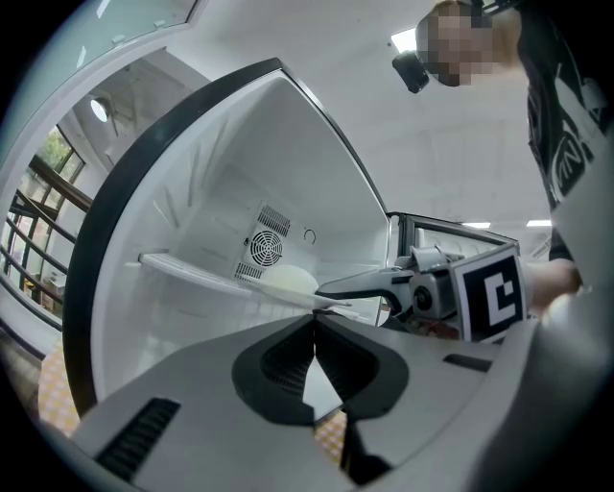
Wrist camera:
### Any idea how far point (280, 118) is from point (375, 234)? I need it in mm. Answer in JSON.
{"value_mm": 316}

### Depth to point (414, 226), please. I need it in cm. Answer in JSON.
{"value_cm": 30.0}

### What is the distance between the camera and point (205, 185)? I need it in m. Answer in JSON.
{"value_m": 0.215}

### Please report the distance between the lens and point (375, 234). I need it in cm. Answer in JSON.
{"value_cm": 34.7}

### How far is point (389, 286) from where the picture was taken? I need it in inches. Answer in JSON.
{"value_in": 5.3}

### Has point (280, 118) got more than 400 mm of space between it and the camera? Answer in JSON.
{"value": false}

